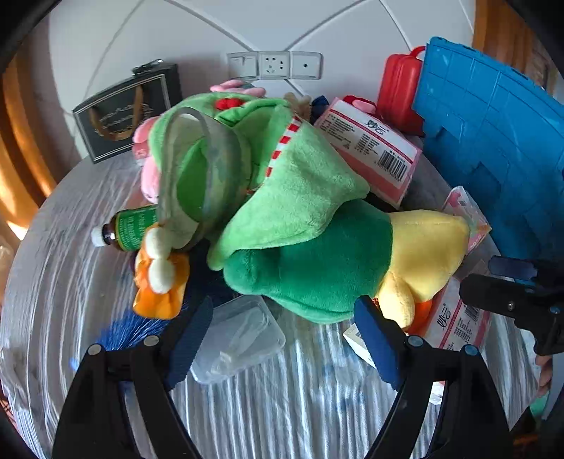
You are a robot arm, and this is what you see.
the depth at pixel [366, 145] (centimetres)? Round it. 20 centimetres
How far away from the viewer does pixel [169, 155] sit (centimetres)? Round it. 15 centimetres
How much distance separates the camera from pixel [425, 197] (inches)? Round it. 9 inches
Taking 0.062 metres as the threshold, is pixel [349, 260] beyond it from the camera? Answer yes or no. yes
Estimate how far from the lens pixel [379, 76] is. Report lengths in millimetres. 491 millimetres
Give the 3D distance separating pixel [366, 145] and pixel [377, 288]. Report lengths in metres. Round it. 0.14 metres
